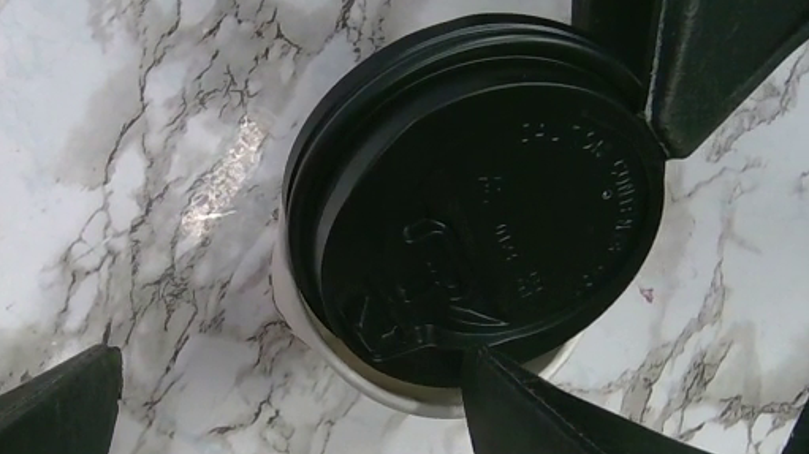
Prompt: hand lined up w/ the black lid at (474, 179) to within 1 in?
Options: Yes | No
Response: No

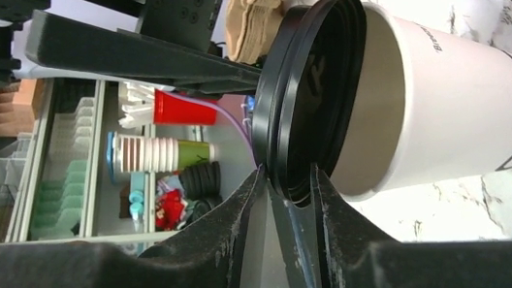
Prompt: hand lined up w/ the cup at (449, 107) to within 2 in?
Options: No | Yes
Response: No

